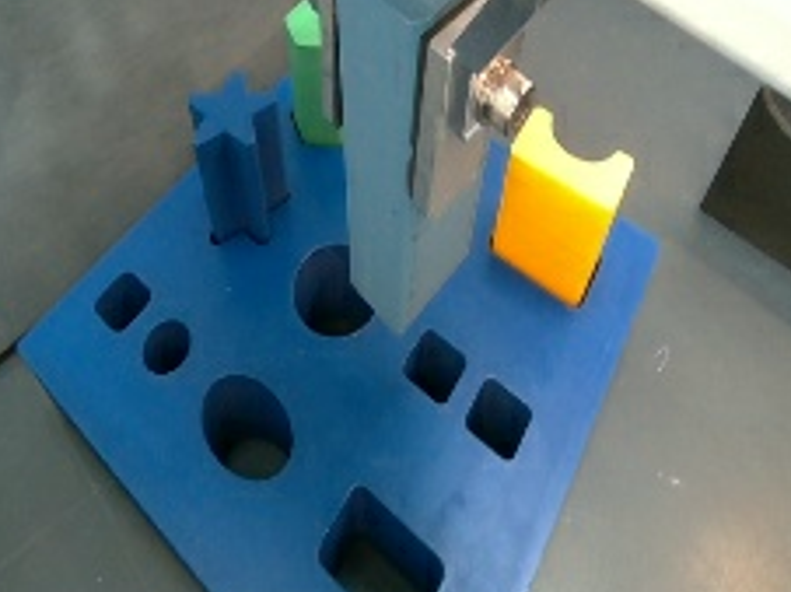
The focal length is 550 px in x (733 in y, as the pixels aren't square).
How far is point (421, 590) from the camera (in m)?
0.242
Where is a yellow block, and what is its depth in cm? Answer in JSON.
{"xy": [558, 208], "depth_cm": 24.3}
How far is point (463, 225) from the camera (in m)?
0.186
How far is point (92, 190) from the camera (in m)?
0.333
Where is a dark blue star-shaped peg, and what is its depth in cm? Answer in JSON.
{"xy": [239, 148], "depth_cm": 25.4}
